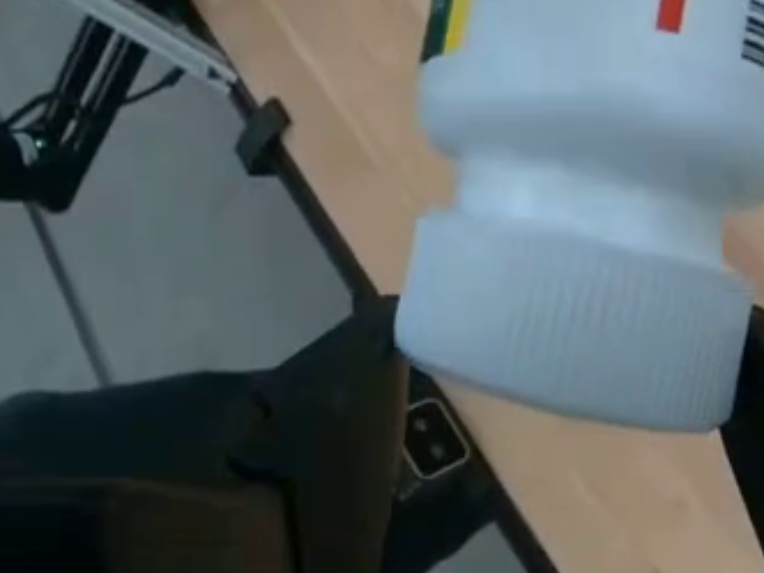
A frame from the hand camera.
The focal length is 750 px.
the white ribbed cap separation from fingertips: 1.1 inches
